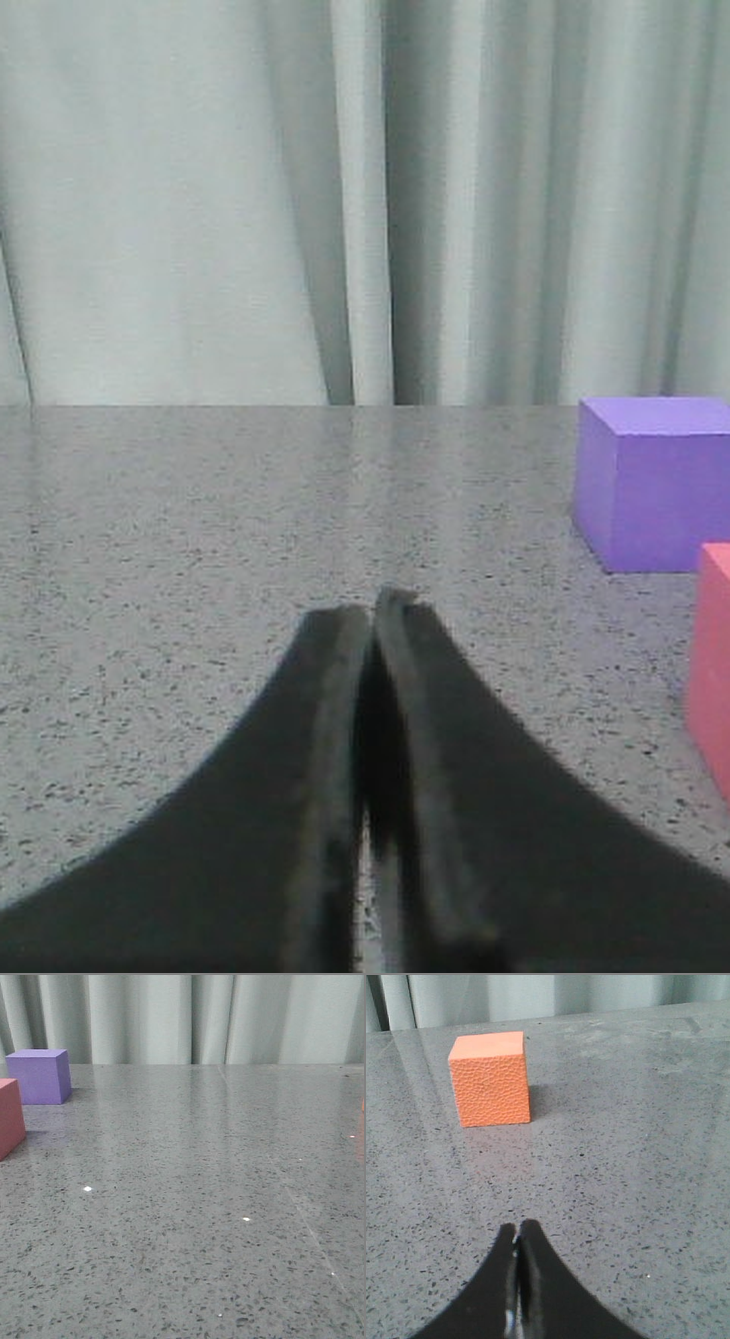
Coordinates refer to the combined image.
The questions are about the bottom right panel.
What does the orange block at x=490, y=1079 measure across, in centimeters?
Something like 5.9 cm.

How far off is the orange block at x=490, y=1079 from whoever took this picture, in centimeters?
Estimated at 29.2 cm.

